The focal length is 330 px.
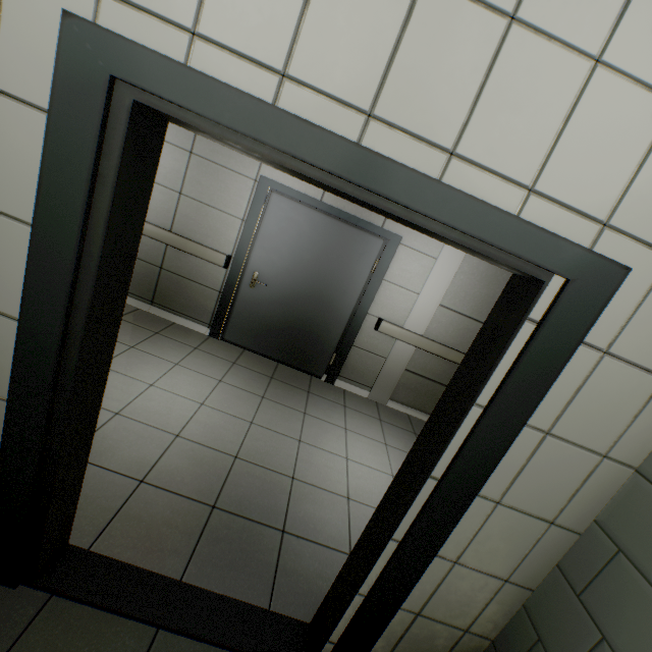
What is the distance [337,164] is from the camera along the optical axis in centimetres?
92

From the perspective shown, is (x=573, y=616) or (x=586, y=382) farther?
(x=573, y=616)

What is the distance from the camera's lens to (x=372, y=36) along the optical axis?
0.85 m

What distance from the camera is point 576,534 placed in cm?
128

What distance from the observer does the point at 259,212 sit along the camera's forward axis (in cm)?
400

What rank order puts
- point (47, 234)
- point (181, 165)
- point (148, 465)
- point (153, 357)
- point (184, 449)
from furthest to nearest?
point (181, 165) > point (153, 357) > point (184, 449) > point (148, 465) > point (47, 234)

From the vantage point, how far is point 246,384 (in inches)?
147

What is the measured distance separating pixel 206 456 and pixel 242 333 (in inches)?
83.7

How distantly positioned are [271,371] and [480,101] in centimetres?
376

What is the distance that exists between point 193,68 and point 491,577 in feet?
6.83

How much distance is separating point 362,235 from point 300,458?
2.66m

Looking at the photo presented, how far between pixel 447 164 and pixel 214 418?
2.81m

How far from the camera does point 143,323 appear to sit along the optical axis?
4.07m

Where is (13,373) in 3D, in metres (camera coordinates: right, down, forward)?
(-1.10, 0.17, 1.15)

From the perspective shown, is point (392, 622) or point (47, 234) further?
point (392, 622)

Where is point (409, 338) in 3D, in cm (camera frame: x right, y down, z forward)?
(111, 17, 436)

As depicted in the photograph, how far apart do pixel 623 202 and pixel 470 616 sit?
67.5 inches

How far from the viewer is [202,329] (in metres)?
4.46

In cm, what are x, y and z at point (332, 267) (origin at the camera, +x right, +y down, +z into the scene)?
(8, -75, 416)

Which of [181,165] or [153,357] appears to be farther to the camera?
[181,165]

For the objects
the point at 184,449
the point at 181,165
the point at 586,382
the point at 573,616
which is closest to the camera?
the point at 586,382

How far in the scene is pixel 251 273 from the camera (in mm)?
4223

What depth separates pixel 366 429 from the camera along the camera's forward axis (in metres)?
3.87
